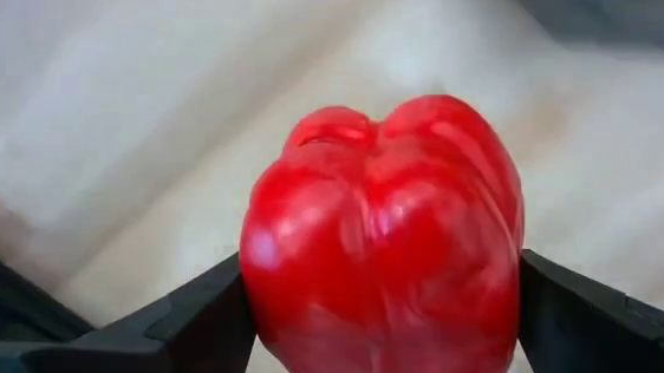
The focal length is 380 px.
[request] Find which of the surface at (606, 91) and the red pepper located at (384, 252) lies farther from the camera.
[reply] The surface at (606, 91)
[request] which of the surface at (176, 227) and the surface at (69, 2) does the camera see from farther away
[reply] The surface at (176, 227)
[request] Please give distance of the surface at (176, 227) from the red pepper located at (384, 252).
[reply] 20.8cm
